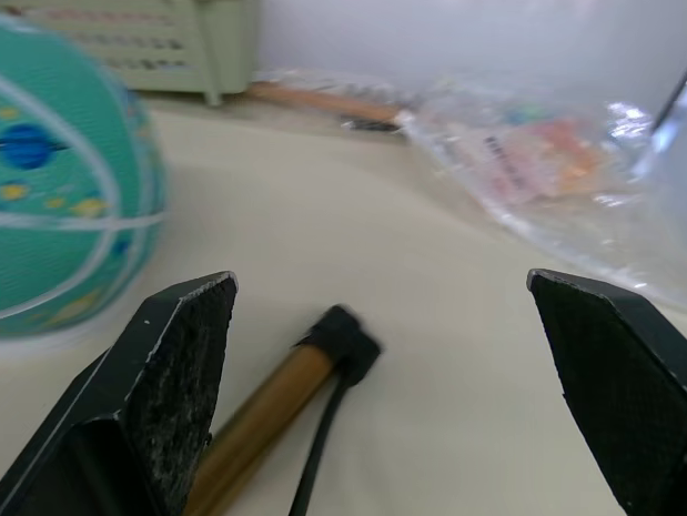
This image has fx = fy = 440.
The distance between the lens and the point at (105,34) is 44.4 cm.
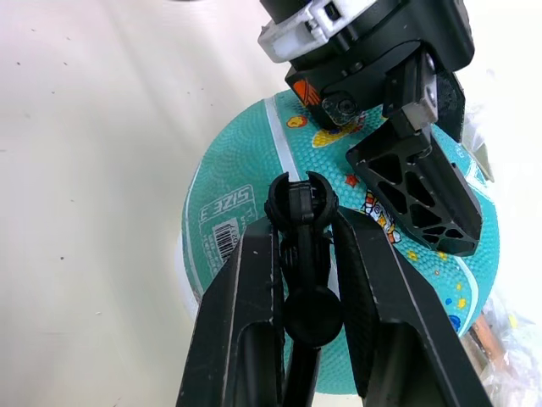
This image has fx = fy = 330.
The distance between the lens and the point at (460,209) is 11.5 cm.
